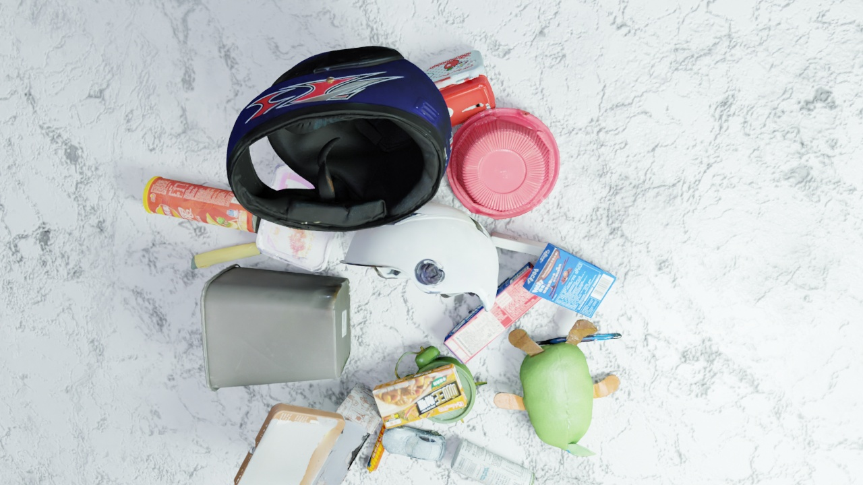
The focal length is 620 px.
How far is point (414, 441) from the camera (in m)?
1.133
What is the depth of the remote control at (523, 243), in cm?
105.7
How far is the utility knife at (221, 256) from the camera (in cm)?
116.3
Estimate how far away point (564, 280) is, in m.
1.015
